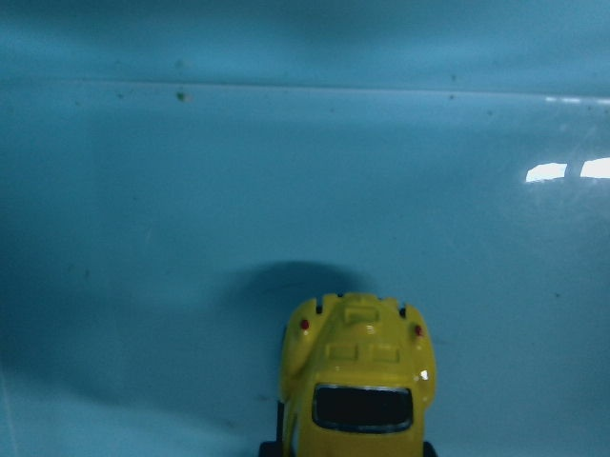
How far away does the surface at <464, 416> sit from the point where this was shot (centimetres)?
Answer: 17.1 centimetres
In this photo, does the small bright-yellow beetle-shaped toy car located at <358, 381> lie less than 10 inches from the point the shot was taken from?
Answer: yes
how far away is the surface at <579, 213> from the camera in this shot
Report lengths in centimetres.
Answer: 14.8 centimetres
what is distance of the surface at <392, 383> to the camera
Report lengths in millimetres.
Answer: 110 millimetres
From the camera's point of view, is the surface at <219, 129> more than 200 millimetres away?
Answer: no
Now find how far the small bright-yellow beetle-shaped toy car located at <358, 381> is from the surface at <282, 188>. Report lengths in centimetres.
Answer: 6.8 centimetres
